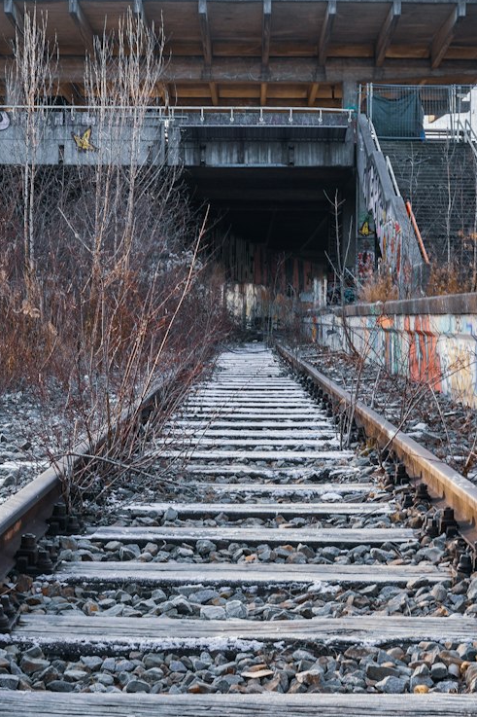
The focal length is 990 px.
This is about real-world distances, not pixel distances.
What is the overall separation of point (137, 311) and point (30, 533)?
468 centimetres

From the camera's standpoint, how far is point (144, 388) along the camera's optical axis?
6687 mm

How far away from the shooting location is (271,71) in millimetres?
38040

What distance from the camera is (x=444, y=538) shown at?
414 cm

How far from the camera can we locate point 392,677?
2751 mm

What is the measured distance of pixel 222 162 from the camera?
2424 cm

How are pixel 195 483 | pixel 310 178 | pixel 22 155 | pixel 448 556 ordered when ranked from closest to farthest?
1. pixel 448 556
2. pixel 195 483
3. pixel 22 155
4. pixel 310 178

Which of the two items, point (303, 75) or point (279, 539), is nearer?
point (279, 539)

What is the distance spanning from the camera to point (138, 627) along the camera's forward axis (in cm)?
313

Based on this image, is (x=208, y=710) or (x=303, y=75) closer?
(x=208, y=710)

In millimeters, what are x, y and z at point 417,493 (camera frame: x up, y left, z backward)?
(-633, -847, -4765)

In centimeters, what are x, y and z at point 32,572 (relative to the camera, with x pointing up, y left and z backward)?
(-76, 74, -367)

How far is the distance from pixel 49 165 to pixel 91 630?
21.9 meters

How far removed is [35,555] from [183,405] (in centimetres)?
575

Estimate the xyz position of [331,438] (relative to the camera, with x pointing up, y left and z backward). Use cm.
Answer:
(-59, -70, -749)

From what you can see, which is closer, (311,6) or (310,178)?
(310,178)

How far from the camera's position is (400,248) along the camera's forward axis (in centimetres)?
1647

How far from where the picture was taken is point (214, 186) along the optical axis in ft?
92.3

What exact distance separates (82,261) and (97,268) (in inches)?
175

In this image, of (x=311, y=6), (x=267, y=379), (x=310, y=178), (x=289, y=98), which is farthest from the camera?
(x=289, y=98)

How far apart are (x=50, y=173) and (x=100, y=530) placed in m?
20.9

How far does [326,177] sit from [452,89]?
13.0 ft

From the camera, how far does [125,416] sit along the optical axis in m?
5.99
